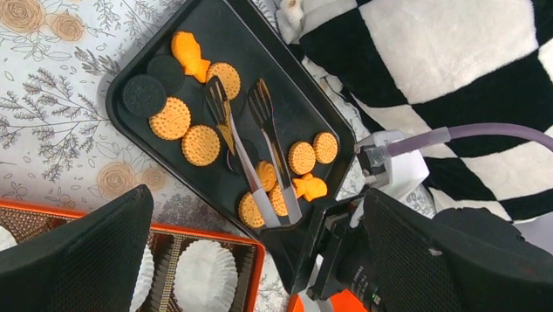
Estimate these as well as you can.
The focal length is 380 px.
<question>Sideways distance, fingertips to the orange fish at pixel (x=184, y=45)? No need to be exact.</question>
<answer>Close to 9 cm left.</answer>
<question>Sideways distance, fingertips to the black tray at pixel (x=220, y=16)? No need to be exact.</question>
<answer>Close to 6 cm left.</answer>
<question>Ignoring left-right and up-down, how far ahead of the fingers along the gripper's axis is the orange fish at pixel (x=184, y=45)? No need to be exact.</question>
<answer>Around 28 cm forward.</answer>
